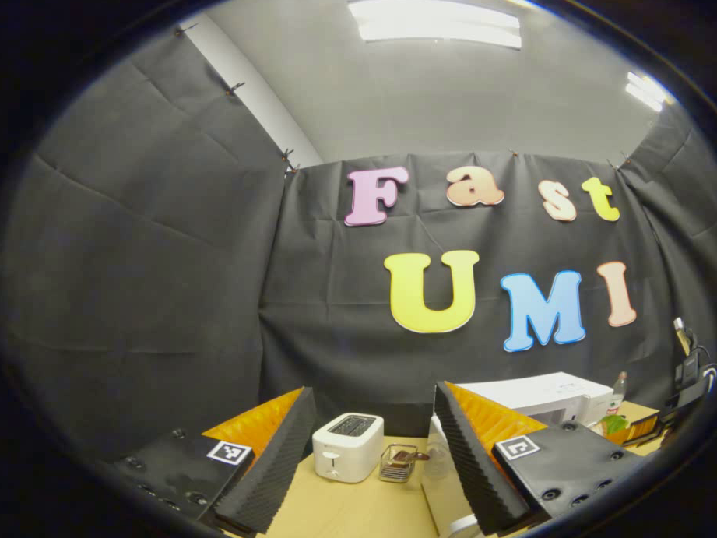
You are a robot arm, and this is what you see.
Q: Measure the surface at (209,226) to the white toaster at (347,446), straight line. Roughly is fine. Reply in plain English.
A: Looks like 84 centimetres.
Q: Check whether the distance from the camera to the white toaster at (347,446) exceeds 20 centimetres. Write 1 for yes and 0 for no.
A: 1
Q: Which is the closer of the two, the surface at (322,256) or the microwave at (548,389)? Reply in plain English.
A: The microwave at (548,389) is the nearer one.
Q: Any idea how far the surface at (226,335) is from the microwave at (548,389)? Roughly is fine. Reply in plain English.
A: About 98 centimetres.
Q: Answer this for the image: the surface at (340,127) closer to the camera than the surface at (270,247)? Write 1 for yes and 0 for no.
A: 0
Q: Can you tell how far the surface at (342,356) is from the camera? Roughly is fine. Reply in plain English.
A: It's roughly 82 centimetres from the lens.
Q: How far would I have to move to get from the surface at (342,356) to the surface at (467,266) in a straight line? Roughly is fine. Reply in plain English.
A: It comes to 58 centimetres.
